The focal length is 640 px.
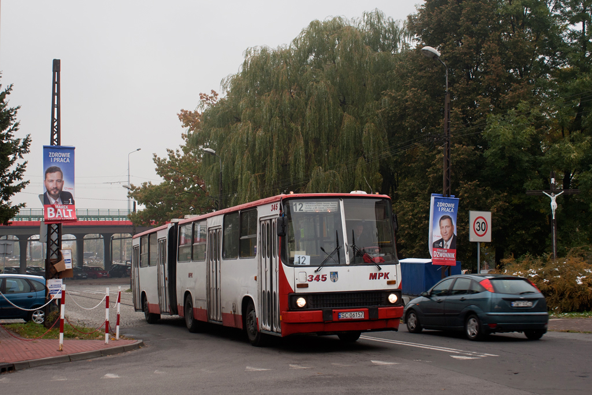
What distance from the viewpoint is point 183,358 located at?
1178 cm

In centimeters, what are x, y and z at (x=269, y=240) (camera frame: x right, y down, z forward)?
(-51, 84, 1238)

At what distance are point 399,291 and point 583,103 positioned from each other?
25.9 metres

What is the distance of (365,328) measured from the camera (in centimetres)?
1163

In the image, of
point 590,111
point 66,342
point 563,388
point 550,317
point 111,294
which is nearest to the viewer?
point 563,388

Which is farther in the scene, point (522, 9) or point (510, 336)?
point (522, 9)

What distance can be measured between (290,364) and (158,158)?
144 feet

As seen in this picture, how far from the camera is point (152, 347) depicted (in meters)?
14.0

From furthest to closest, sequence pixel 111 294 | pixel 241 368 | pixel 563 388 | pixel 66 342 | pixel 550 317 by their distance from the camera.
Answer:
pixel 111 294, pixel 550 317, pixel 66 342, pixel 241 368, pixel 563 388

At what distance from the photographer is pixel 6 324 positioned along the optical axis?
19375 mm

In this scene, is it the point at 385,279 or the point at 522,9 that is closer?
the point at 385,279

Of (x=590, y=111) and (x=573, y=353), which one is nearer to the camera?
(x=573, y=353)

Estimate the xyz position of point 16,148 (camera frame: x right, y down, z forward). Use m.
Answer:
(-8.27, -1.44, 18.91)

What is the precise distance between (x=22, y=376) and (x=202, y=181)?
130 feet

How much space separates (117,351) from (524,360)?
25.2 ft

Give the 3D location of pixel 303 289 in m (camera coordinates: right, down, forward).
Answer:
(0.13, 1.64, 11.38)

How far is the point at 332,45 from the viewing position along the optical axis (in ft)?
116

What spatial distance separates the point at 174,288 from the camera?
19.3 meters

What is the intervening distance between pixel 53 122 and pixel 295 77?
1885 cm

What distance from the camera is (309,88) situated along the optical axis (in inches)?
1332

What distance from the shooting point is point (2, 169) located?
57.9ft

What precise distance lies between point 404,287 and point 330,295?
17.0 meters

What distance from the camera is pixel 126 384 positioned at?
8.84m
